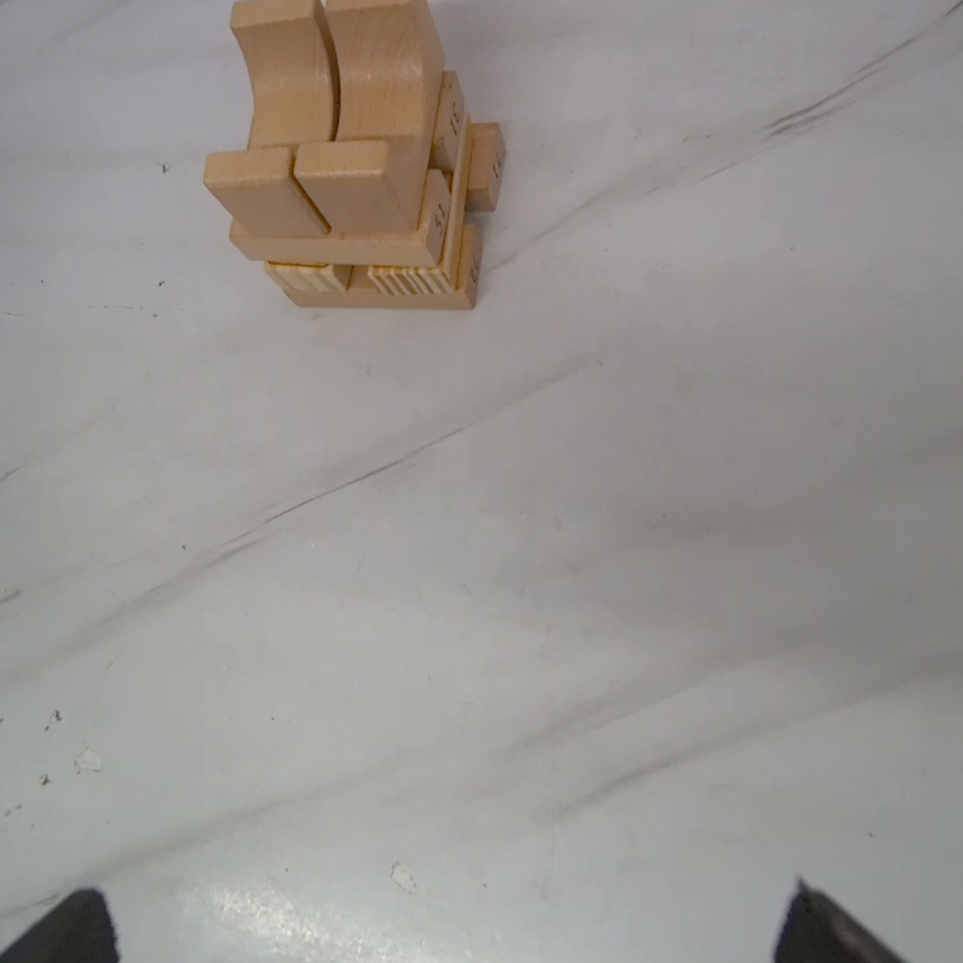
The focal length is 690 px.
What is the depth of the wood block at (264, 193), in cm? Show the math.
Physical size ~ 2.8 cm
Endpoints: (260, 148), (269, 236)
Apparent size = sqrt((269 - 260)**2 + (236 - 148)**2) = 88 px
Distance = focal length * physical size / apparent size = 690 * 2.8 / 88 = 22.0 cm
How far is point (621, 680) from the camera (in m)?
0.225
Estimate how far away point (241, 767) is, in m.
0.259
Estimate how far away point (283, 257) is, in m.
0.248
